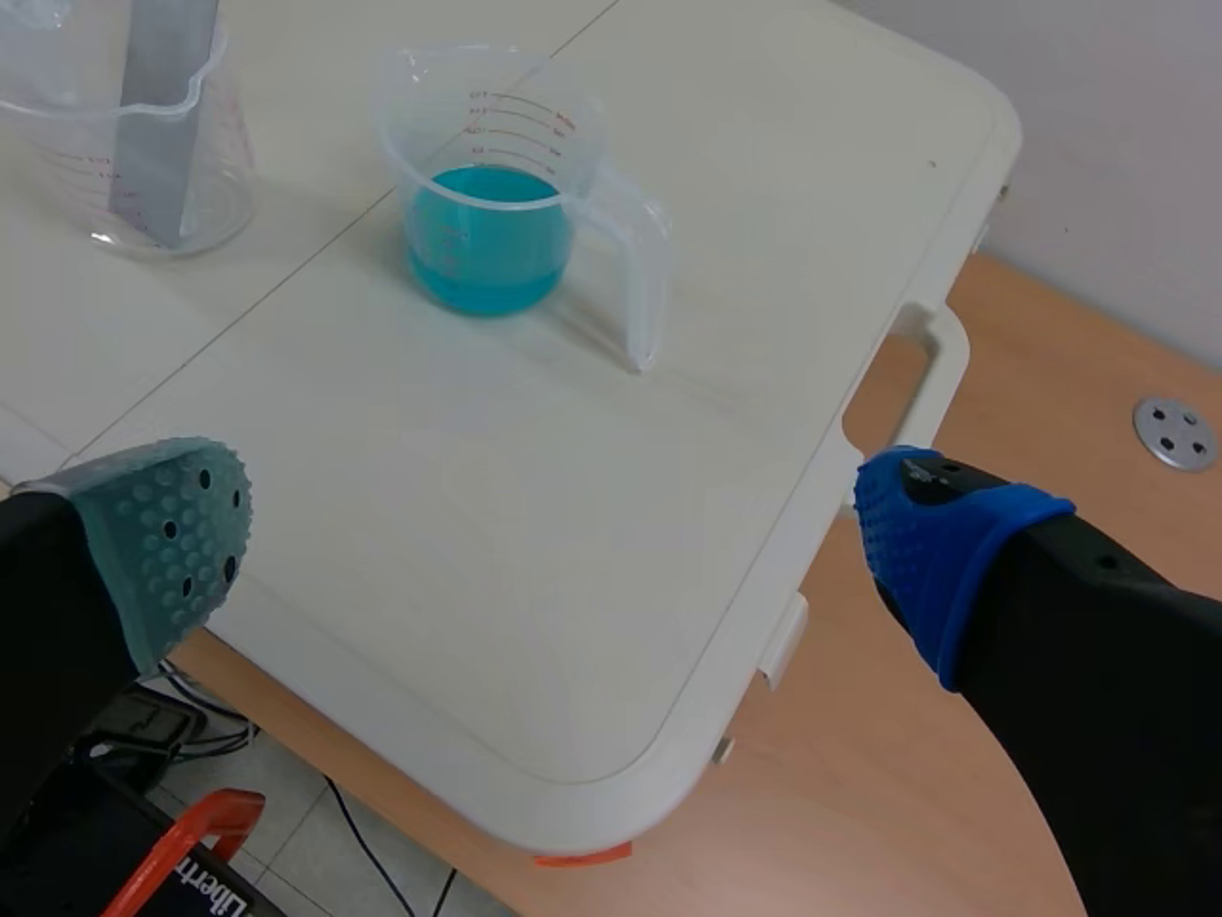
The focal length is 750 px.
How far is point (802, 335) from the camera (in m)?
0.382
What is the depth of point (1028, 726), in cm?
8.2
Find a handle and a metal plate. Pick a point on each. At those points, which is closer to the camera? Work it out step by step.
Handle: pixel (617, 211), depth ≈ 30.3 cm
Metal plate: pixel (1173, 430), depth ≈ 70.4 cm
Comparison: 30.3 < 70.4
Closer: handle
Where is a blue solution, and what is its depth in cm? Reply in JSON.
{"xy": [489, 262], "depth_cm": 31.6}
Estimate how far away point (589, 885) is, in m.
0.449
